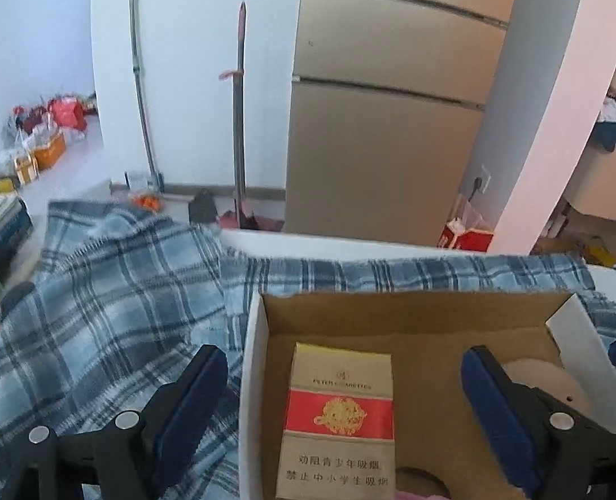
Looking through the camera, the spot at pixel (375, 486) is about 13.2 cm away.
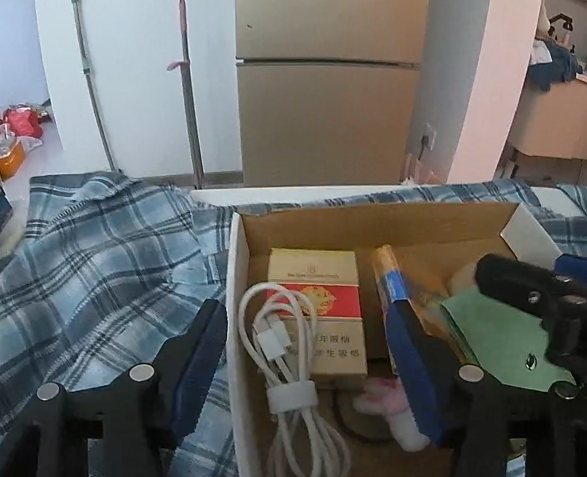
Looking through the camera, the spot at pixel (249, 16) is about 71.8 cm away.
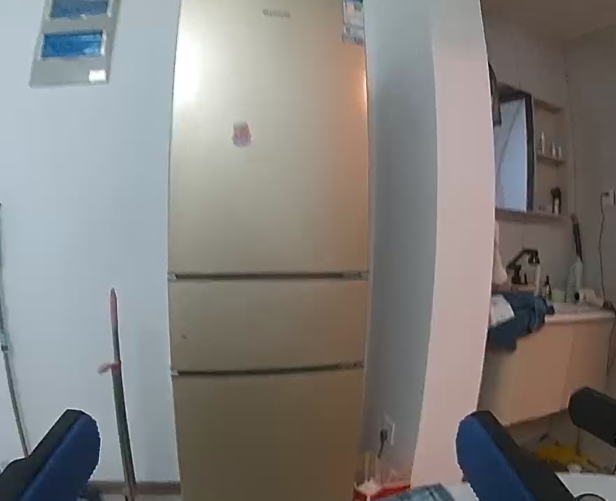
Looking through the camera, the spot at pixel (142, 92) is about 144.7 cm away.
